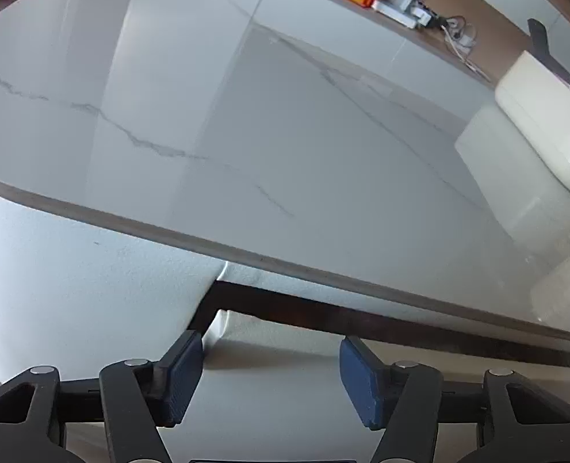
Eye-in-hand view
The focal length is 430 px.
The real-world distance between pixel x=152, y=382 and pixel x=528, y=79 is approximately 551 millimeters.
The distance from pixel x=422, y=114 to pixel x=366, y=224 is 180 millimeters.
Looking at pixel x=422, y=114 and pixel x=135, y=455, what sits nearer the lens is pixel x=135, y=455.
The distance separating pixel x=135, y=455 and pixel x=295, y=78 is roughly 210 millimeters.
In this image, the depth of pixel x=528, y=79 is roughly 460 millimeters.
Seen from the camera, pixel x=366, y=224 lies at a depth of 161 millimeters.
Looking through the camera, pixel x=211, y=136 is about 153 millimeters away.
